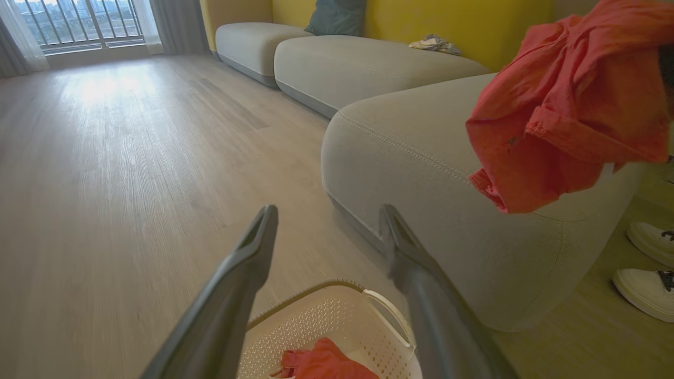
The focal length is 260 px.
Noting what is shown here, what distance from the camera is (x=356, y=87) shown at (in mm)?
1114

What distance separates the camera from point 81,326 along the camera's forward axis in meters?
0.518

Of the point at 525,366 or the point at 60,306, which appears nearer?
the point at 525,366

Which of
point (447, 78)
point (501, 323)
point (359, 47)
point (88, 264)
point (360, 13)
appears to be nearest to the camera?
point (501, 323)

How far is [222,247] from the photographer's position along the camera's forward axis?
0.699 meters

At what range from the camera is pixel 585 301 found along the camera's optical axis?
60.7 centimetres

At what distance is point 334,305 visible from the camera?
18.76 inches

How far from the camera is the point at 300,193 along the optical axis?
0.902 metres

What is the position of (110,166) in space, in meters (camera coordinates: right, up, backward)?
(-0.899, 0.064, -1.016)

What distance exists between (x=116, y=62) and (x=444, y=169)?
347.7 cm

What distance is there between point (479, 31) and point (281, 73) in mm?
1093

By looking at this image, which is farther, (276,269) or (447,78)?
(447,78)

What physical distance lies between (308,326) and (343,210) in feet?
1.032

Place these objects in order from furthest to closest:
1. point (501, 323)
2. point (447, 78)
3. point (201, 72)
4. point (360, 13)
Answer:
1. point (201, 72)
2. point (360, 13)
3. point (447, 78)
4. point (501, 323)

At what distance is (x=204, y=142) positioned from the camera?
1190mm

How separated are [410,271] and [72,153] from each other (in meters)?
1.555

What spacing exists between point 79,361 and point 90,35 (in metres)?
3.466

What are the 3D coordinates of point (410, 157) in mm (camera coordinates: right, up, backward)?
(137, 45, -469)

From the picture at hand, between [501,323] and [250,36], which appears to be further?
[250,36]

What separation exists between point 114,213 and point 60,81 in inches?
85.96

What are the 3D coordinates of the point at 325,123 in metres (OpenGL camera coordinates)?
(-0.054, 0.320, -1.418)

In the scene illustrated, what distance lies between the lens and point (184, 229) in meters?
0.751

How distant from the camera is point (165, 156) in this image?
3.566 ft
